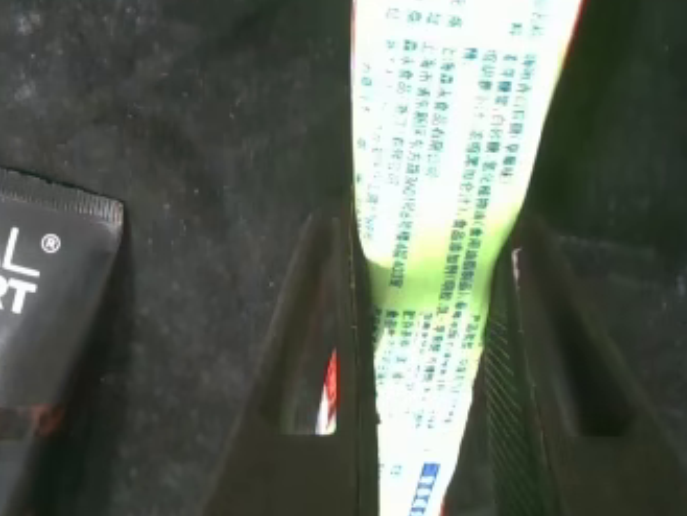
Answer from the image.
In this picture, how far from the camera is the long green-white packet seen at x=449, y=118?
9.4 cm
what depth is the spot at pixel x=270, y=460 at
7.7 cm
Judge whether the spot at pixel x=410, y=159 lies more than 20 cm away from the camera.
nope
Estimate the extra distance from the camera to the spot at pixel x=230, y=280 compared with the spot at pixel x=477, y=99.
3.8 cm
Please report the distance between the lens and the spot at pixel x=57, y=285.
13.2 cm
i need the depth for the spot at pixel x=69, y=408
15.7 cm
What's the range from the camera to the spot at pixel x=88, y=17?
10.6 cm
